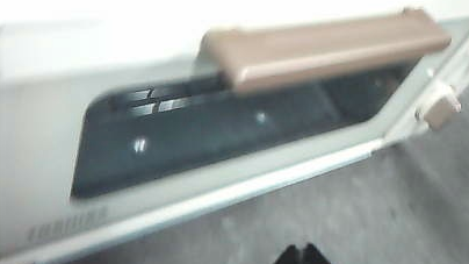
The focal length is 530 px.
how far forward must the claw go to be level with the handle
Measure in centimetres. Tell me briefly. Approx. 12.3 cm.
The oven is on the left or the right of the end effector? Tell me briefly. Left, no doubt.
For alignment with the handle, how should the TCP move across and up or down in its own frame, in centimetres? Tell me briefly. Slide 0.8 cm to the right and 2.4 cm up.
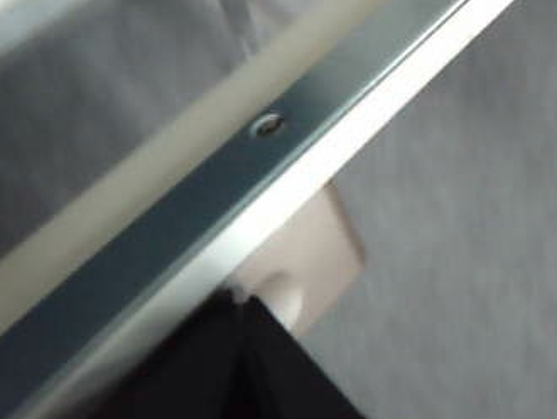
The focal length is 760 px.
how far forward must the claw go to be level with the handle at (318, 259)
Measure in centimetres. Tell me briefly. Approx. 2.2 cm.
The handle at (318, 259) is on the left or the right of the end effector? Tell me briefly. Right, no doubt.
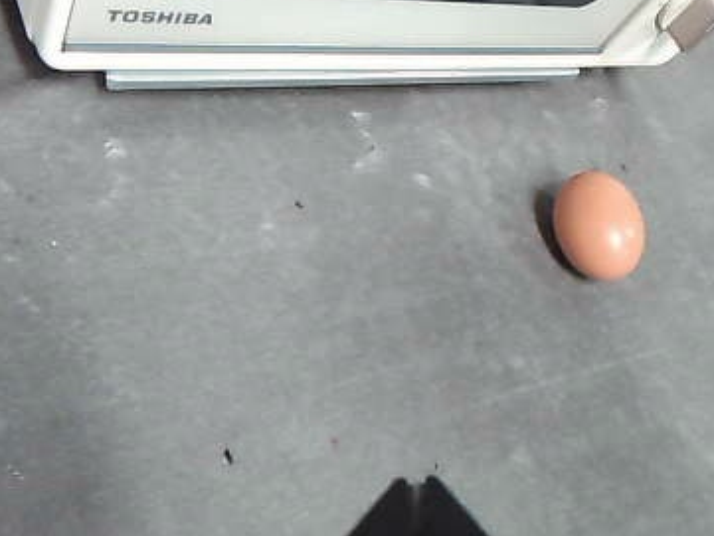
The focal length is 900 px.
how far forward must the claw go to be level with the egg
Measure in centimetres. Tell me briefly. Approx. 32.9 cm.
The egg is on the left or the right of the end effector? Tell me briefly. Right, no doubt.
